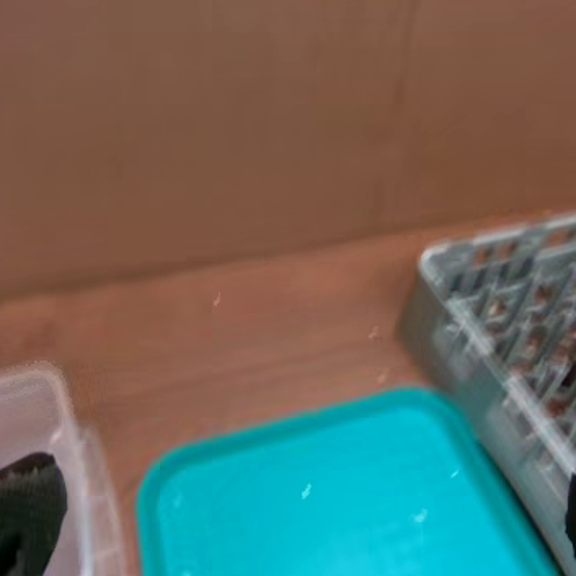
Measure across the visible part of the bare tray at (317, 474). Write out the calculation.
Actual span ~ 31.3 cm
Edges: (141, 487), (506, 487)
Span in pixels = 506 - 141 = 365 px
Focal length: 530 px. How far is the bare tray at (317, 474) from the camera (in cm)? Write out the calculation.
Depth = focal length * actual span / span in pixels = 530 * 31.3 / 365 = 45.4 cm
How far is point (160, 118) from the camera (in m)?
0.502
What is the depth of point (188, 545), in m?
0.424
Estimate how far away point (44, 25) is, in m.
0.418
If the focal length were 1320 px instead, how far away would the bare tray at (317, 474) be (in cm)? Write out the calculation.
Depth = focal length * actual span / span in pixels = 1320 * 31.3 / 365 = 113.2 cm
